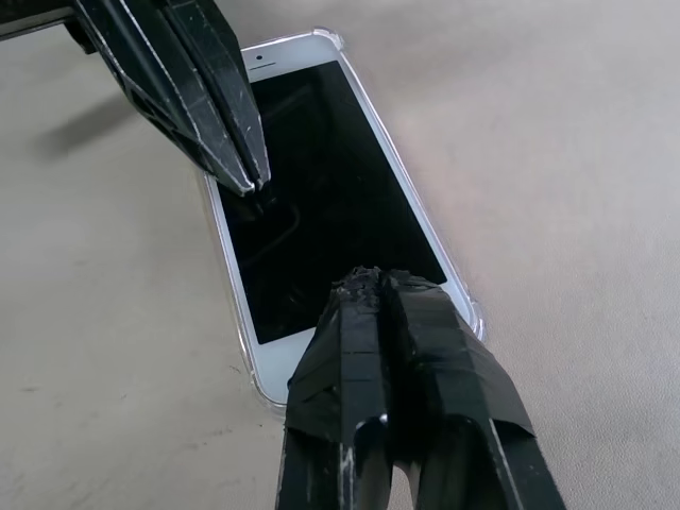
Looking at point (635, 430) and point (545, 133), what sits nearer the lens is point (635, 430).
Along the camera's viewing axis, point (614, 255) is 100 mm out.
Seen from the camera, point (417, 346) lies at a depth of 62 mm.
The 3D distance between point (564, 199) and point (589, 411) comes to 51 mm.
Looking through the camera, point (589, 411) is about 88 mm away.
By my estimate, point (564, 199) is 106 mm from the camera.
